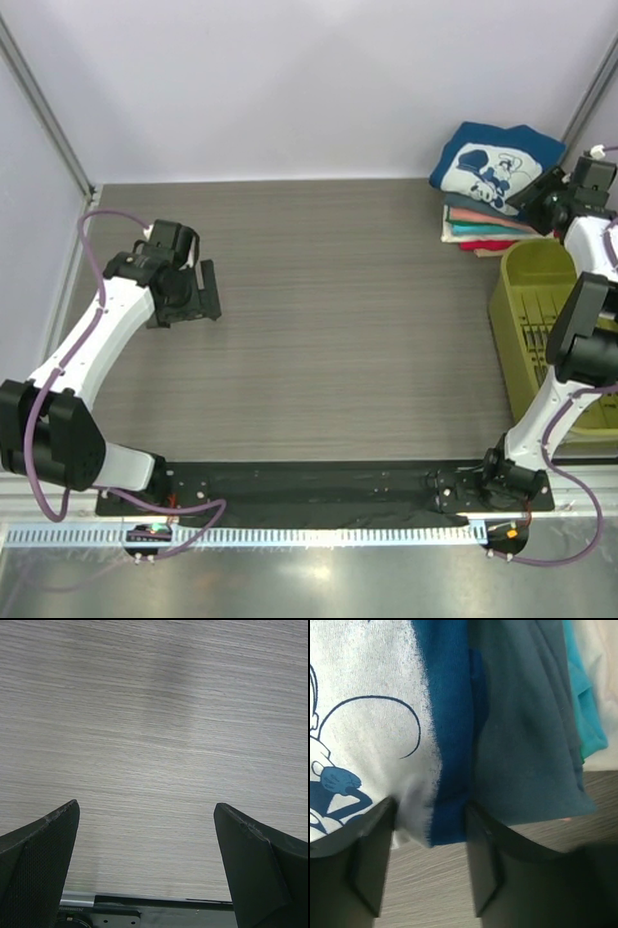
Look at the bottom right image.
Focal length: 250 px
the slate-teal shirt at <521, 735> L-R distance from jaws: Right by 4.7 cm.
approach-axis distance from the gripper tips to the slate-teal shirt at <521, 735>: 1.3 cm.
